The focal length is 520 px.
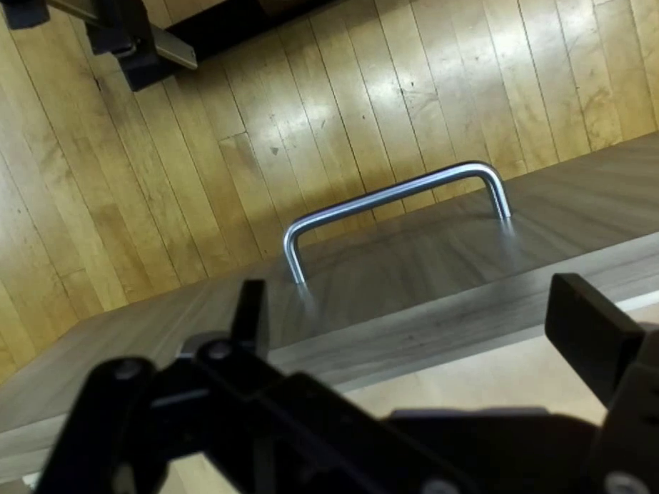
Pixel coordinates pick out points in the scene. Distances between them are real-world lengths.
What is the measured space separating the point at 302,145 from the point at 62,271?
537 mm

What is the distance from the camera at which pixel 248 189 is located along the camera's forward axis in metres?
0.977

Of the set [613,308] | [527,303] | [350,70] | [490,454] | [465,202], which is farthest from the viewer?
[350,70]

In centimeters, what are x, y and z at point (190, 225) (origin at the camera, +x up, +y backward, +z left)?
(4.0, -99.2, 26.6)

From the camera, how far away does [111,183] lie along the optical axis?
0.979 meters

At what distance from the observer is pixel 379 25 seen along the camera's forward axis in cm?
91.7

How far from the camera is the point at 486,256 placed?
0.693ft

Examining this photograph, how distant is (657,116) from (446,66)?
0.381m

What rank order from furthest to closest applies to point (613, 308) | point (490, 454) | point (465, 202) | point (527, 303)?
point (465, 202) → point (527, 303) → point (613, 308) → point (490, 454)

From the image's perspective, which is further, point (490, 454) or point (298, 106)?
point (298, 106)

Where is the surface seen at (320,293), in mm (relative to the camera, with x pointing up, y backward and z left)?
(-20, -233, 4)

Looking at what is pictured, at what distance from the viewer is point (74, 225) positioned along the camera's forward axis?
999 mm

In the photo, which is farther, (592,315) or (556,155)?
(556,155)

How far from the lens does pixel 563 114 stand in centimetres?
94.8

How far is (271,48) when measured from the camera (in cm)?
92.4

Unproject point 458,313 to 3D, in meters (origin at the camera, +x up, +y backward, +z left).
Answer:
(-0.023, -0.187, -0.045)

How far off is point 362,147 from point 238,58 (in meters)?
0.274

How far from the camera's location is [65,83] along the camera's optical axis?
3.082ft

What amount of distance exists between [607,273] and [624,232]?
18 millimetres

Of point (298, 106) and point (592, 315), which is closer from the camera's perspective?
point (592, 315)

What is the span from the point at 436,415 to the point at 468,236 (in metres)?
0.153

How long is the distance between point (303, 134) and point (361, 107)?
11.6 centimetres

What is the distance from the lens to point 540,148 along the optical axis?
96.0 cm
